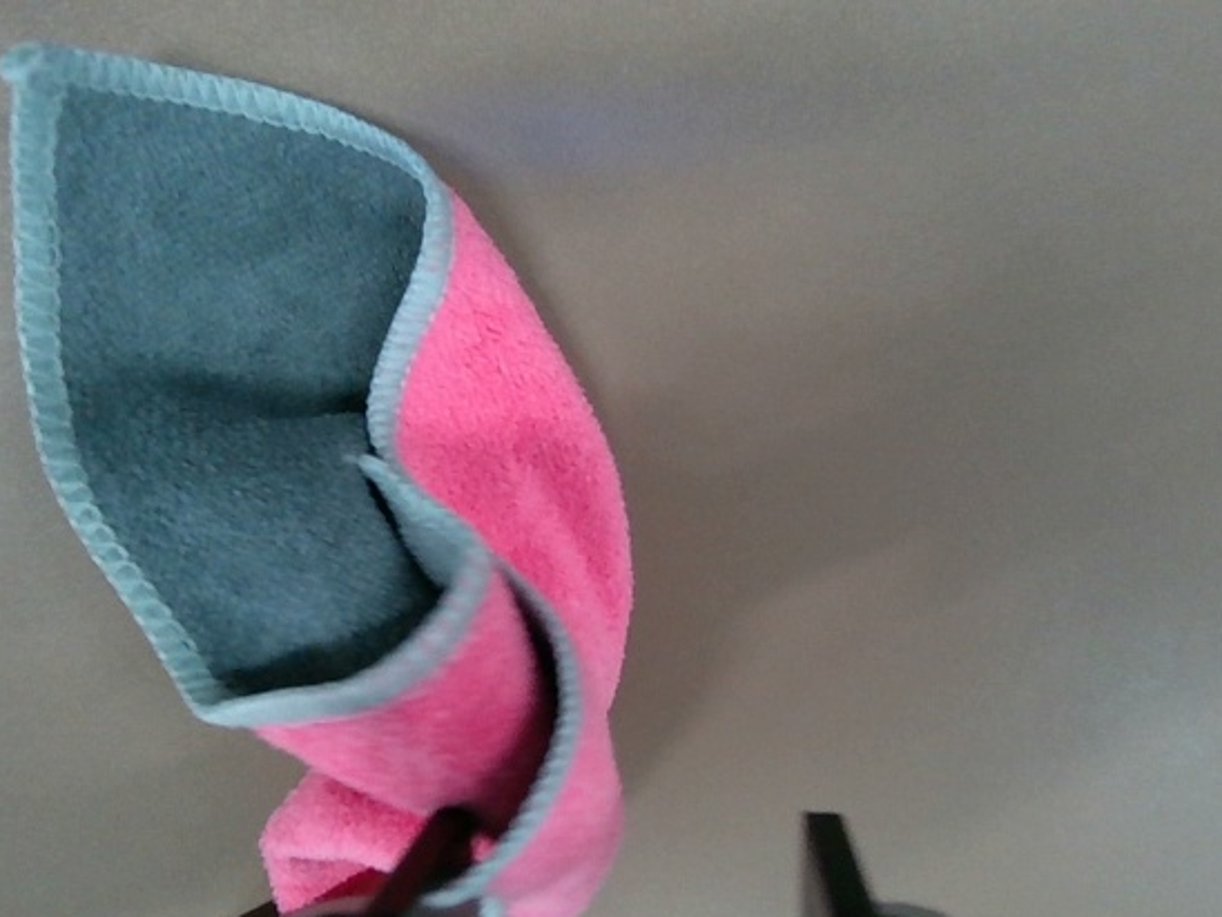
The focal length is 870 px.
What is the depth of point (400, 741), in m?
0.137
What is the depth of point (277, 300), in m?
0.170
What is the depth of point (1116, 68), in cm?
19.1
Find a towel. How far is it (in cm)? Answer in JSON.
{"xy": [322, 445], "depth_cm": 16.8}
